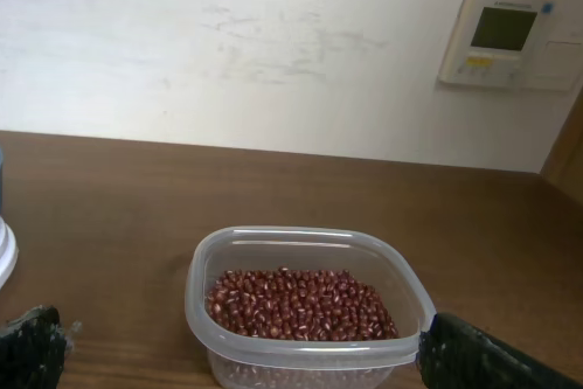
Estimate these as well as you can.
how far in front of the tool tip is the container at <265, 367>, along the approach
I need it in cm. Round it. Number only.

9

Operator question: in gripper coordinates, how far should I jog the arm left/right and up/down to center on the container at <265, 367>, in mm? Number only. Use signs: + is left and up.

-10, -123

